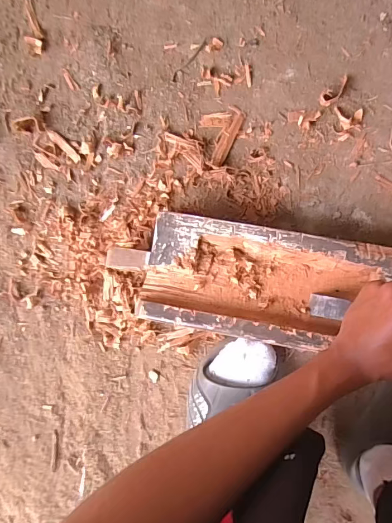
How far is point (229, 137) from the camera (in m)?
0.516
